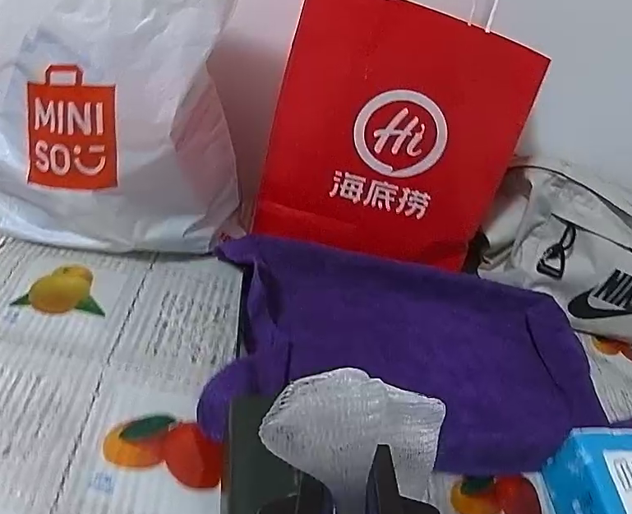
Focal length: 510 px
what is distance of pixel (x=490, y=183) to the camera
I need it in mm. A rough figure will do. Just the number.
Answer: 476
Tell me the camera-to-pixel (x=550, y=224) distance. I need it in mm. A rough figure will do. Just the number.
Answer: 518
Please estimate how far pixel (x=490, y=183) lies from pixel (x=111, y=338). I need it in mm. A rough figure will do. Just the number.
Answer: 373
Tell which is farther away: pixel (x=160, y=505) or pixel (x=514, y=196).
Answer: pixel (x=514, y=196)
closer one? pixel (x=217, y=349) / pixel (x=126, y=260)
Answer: pixel (x=217, y=349)
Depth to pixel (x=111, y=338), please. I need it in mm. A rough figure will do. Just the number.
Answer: 370
